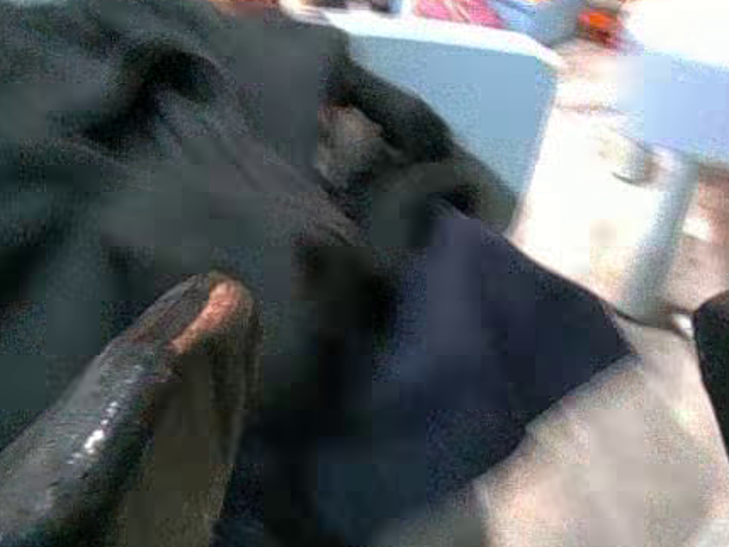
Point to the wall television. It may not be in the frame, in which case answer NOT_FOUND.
NOT_FOUND
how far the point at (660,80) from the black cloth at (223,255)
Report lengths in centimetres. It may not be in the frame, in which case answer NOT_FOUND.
Approximately 18 centimeters.
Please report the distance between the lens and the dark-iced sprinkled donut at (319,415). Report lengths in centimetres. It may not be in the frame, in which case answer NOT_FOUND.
NOT_FOUND
